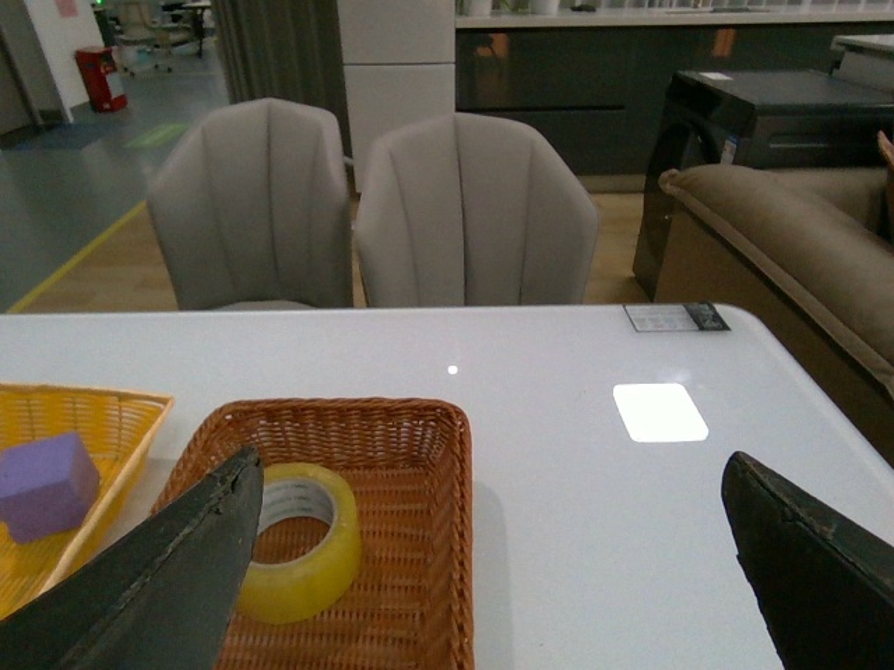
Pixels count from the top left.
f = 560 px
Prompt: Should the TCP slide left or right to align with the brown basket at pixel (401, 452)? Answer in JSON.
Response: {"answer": "left"}

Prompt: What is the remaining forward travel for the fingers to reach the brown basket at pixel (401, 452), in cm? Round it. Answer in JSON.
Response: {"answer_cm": 33}

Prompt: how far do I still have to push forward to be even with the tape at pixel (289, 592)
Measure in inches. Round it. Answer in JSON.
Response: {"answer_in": 7}

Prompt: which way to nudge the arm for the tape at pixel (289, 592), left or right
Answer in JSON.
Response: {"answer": "left"}

